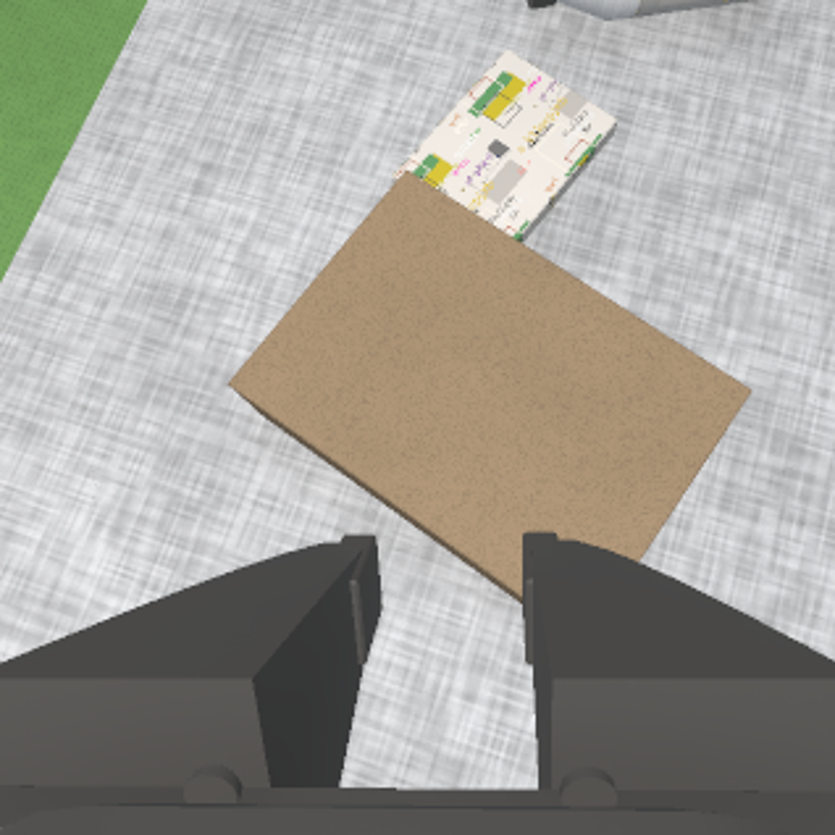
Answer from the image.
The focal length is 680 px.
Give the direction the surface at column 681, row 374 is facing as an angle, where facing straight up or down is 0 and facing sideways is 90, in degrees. 0
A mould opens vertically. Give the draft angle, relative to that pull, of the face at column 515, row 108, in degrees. 90
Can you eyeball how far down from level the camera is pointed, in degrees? 73
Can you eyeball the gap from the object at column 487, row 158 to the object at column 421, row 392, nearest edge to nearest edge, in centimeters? 0.9
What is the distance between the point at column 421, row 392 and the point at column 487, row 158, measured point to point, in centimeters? 14.9
